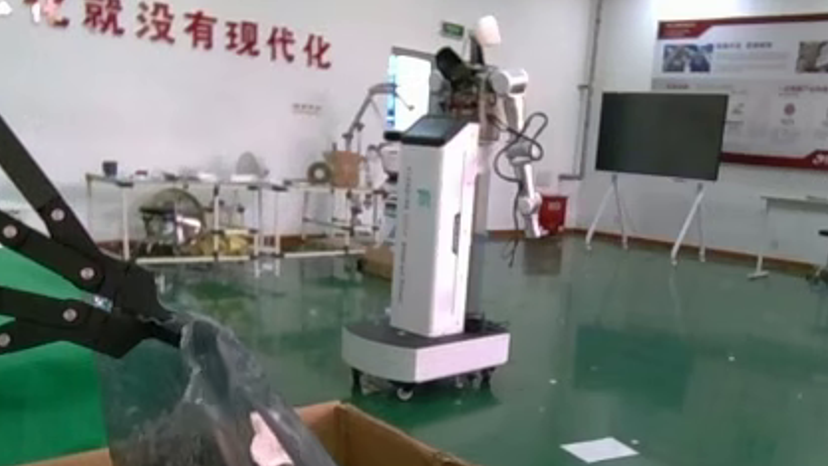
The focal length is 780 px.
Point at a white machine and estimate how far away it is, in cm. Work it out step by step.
Pixel: (479, 133)
Edge pixels: (410, 397), (507, 72)
Apparent size = √((507 - 410)² + (397 - 72)²) = 339 px
Real size ≈ 143.8 cm
Depth = focal length · real size / apparent size = 780 · 143.8 / 339 = 330.9 cm
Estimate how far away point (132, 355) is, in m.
0.291
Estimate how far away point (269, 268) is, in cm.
618.6
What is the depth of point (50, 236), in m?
0.272
